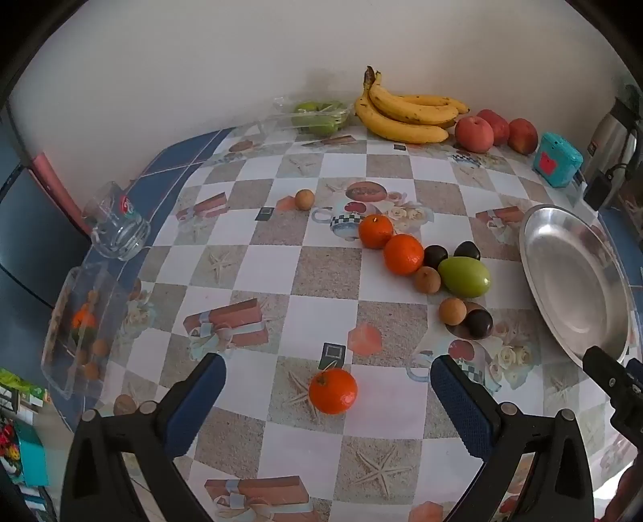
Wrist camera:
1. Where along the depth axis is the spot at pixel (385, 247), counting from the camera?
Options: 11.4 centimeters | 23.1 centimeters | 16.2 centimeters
23.1 centimeters
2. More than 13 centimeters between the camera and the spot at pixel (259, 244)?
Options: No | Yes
Yes
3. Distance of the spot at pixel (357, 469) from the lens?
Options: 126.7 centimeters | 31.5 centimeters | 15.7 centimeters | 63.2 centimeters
15.7 centimeters
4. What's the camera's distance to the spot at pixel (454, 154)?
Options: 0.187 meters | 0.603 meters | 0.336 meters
0.336 meters
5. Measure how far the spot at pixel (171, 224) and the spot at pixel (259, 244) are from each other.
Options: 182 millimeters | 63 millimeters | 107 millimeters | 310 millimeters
182 millimeters
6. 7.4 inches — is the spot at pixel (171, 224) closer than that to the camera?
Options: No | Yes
No
